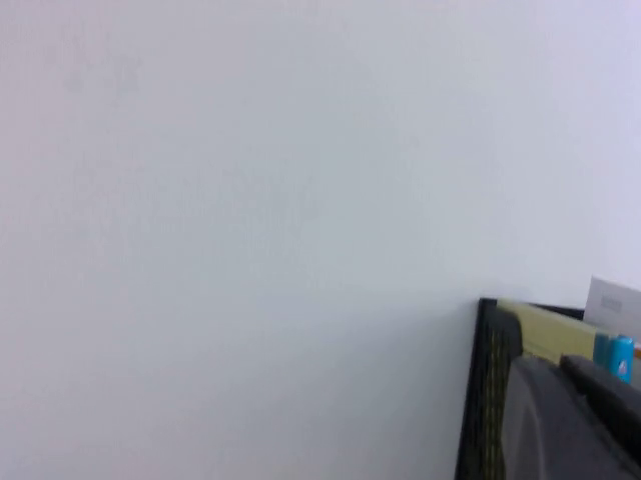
The distance separating the surface at (59, 206) and the surface at (473, 194) is roughly 37.7 cm.
The surface at (473, 194) lies at roughly 58.1 cm from the camera.
The actual distance between the surface at (411, 162) and the surface at (278, 416) is close to 27.1 cm.
